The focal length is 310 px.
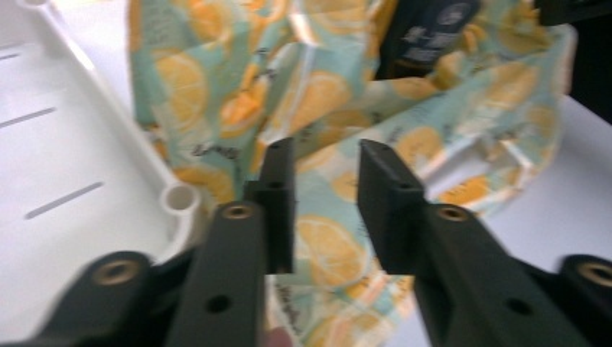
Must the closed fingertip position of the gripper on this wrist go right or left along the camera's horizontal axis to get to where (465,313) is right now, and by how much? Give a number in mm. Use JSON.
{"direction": "right", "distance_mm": 23}

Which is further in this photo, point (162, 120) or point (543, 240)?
point (543, 240)

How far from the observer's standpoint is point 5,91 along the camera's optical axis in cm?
19.0

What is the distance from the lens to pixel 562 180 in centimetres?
26.9

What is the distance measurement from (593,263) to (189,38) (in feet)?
0.524

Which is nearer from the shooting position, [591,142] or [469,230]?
[469,230]

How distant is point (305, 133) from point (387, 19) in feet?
0.275

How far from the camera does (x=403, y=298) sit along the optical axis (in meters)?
0.177

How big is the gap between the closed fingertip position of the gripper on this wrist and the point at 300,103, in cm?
5.3

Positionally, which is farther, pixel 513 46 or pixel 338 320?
pixel 513 46

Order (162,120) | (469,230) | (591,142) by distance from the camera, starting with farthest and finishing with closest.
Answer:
1. (591,142)
2. (162,120)
3. (469,230)

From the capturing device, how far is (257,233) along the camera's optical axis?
0.229 feet

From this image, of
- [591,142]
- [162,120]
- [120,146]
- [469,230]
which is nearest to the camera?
[469,230]

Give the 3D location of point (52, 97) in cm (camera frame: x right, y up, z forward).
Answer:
(-15.9, 4.8, 19.5)

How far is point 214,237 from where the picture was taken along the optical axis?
0.225 feet

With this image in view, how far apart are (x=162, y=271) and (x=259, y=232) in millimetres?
22

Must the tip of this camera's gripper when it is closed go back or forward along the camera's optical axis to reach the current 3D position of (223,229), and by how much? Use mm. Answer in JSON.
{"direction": "back", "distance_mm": 36}

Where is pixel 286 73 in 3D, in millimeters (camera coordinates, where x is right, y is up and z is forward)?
(-9, 47, 147)

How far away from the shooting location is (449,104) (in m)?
0.207

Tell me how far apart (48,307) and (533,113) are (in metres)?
0.330

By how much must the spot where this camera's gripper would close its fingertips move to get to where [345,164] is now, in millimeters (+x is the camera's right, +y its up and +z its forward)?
(18, 1, 69)

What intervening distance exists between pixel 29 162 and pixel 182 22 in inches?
4.62

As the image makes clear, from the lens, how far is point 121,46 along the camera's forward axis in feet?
0.775

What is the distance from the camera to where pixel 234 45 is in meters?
0.148

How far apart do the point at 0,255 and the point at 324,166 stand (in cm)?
16.0

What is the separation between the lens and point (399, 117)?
0.197 m

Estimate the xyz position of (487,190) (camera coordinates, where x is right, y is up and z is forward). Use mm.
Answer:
(130, -12, 224)
